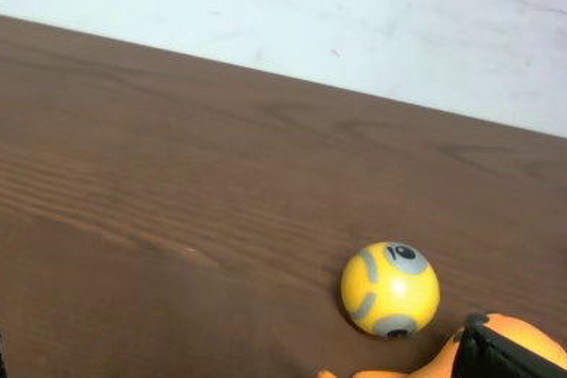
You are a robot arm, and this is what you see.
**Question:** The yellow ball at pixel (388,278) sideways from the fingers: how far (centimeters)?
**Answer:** 9.7cm right.

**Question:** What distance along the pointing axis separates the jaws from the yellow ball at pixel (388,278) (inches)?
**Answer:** 6.0in.

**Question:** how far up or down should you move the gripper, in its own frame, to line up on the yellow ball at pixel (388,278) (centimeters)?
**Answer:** 9.7cm down.

